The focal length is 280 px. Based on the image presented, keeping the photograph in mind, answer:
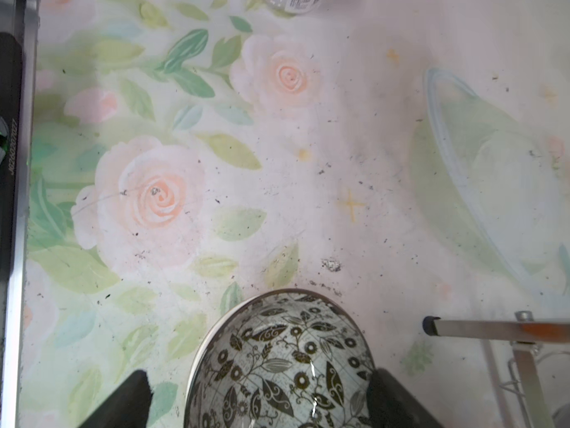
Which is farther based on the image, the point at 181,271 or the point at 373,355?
the point at 373,355

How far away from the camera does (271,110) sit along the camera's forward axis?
11.13 inches

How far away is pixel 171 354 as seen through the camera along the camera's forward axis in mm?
201

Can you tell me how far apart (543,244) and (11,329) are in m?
0.50

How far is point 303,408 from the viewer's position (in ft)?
0.62

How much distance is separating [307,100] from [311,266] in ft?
0.53

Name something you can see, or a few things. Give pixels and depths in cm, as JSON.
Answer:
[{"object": "floral-patterned bowl", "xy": [278, 385], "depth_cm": 19.3}]

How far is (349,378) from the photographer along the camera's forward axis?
18.4cm

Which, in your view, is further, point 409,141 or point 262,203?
point 409,141

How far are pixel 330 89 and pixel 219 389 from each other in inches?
11.07

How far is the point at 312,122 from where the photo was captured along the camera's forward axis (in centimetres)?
29.1

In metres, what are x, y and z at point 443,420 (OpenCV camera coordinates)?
(0.134, 0.166, 0.245)

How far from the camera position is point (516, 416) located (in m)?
0.27

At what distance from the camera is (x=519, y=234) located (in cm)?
32.3

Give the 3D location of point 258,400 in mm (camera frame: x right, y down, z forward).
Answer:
(-19, 119, 184)

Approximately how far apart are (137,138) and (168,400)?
0.20 meters

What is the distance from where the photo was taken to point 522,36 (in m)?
0.42

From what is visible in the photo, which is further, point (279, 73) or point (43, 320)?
point (279, 73)
